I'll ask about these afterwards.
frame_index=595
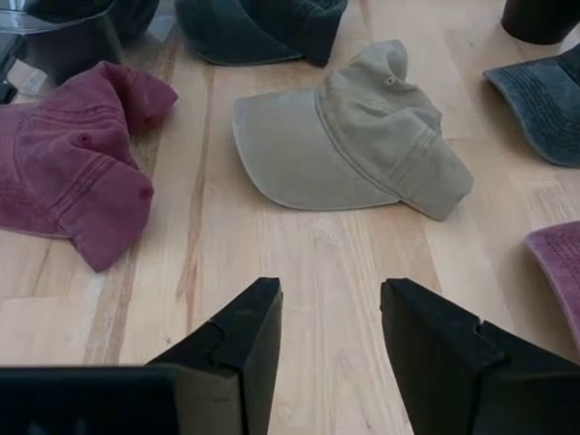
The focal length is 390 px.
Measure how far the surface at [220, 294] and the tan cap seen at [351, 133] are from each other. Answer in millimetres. The distance from the surface at [220, 294] to the tan cap seen at [351, 133] is 165 mm.
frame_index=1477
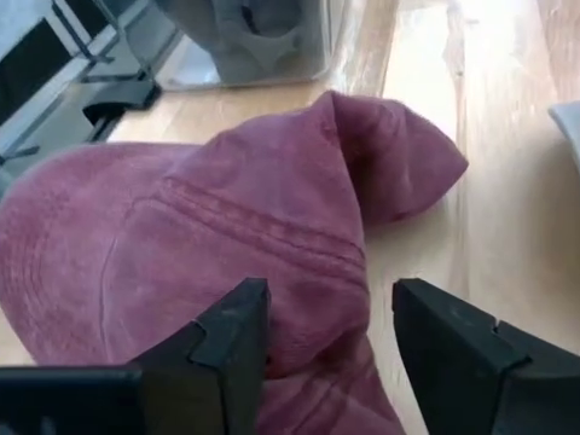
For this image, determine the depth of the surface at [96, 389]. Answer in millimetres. The camera sees the surface at [96, 389] at a depth of 35 mm.
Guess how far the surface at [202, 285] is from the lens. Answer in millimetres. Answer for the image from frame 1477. The depth of the surface at [202, 285] is 114 mm.
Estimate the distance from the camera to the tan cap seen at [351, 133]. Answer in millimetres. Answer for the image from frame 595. The depth of the tan cap seen at [351, 133] is 320 mm.
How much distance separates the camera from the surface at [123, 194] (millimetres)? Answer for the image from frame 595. The surface at [123, 194] appears at a camera distance of 288 mm.
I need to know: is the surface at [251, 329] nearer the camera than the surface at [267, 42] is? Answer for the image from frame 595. Yes
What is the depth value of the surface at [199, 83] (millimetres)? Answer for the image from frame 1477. From the lens, the surface at [199, 83] is about 280 mm away.
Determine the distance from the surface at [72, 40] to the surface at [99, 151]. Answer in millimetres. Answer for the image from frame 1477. The surface at [99, 151] lies at a distance from the surface at [72, 40] of about 2567 mm.
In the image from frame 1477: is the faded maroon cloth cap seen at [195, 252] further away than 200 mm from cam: No
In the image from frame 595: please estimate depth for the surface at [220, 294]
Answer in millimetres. Along the camera's viewing axis, the surface at [220, 294] is 291 mm out.
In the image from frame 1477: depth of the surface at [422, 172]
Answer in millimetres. The surface at [422, 172] sits 150 mm from the camera.
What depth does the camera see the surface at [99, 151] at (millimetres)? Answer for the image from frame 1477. Measured from the camera, the surface at [99, 151] is 182 mm away.
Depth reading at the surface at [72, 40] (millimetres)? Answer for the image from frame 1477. The estimated depth of the surface at [72, 40] from the camera is 2249 mm.
